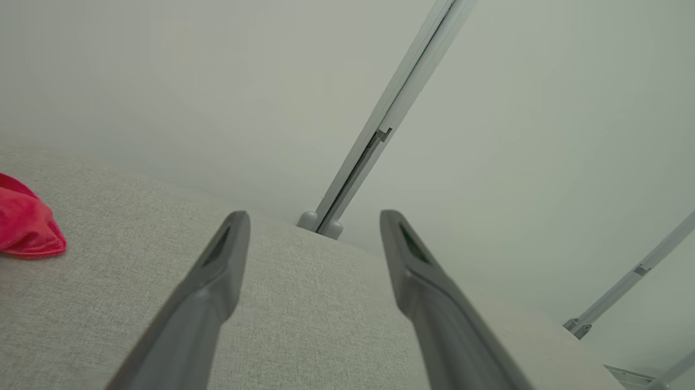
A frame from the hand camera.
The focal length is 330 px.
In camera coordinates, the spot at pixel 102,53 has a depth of 0.564 m.
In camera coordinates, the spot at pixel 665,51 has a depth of 0.759 m.
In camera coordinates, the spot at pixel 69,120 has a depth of 0.606 m.
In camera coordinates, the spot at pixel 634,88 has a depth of 0.792 m.
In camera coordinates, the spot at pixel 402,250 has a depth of 0.087 m.
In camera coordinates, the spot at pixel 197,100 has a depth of 0.638 m.
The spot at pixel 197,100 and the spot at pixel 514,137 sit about 0.718 m from each other.
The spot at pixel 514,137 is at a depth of 0.805 m.
